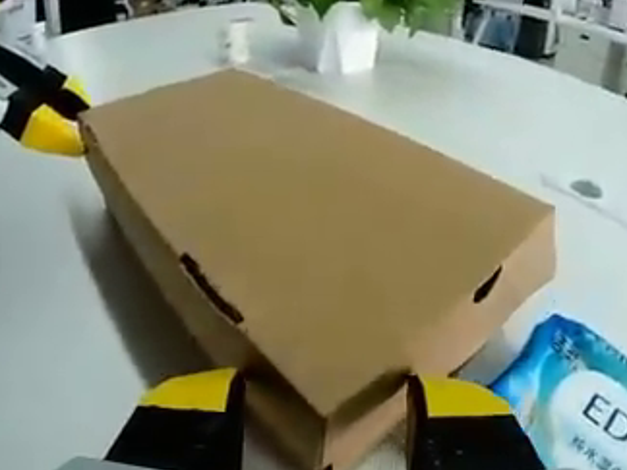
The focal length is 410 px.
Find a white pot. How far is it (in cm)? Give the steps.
Location: (339, 43)
Edges: (300, 37), (378, 37)
Size in the image = 378 - 300 = 78 px
True size: about 13.4 cm
Depth = focal length * true size / size in the image = 410 * 13.4 / 78 = 70.4 cm
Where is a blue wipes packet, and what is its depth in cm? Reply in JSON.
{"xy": [598, 418], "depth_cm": 13.4}
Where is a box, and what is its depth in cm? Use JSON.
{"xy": [331, 256], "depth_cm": 13.8}
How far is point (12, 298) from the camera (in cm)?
22.2
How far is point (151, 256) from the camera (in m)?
0.165
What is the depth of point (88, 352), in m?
0.196
